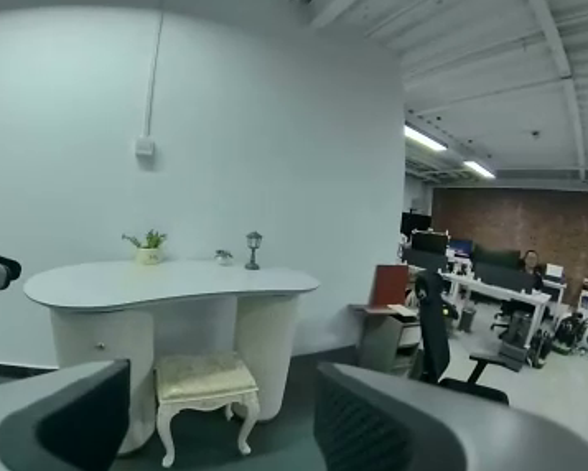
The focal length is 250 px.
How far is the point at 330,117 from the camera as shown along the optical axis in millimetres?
1684

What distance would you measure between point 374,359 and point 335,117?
1.816m

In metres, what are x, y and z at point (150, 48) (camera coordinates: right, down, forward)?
(-0.701, -1.043, 1.015)

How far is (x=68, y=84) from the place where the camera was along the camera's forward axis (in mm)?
803

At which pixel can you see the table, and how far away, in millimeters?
[172, 285], 806 millimeters

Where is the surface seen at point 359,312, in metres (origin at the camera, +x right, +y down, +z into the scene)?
(0.511, 0.568, 1.893)

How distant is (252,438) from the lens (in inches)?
38.99

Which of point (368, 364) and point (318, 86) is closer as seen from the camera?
point (318, 86)

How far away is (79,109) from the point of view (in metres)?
0.857

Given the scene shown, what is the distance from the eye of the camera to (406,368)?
70.36 inches

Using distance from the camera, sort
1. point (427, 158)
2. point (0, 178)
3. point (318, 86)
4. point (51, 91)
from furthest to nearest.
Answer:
point (427, 158) → point (318, 86) → point (51, 91) → point (0, 178)

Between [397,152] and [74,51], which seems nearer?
[74,51]

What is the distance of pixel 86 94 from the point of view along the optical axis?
2.840 ft

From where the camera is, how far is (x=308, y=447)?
39.71 inches

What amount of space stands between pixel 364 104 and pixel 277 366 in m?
1.889

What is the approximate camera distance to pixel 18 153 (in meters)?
0.701

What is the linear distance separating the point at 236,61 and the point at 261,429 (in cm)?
203.1

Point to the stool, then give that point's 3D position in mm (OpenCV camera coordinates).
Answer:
(208, 391), at (-274, 556, 752)

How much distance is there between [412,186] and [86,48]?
22.061ft
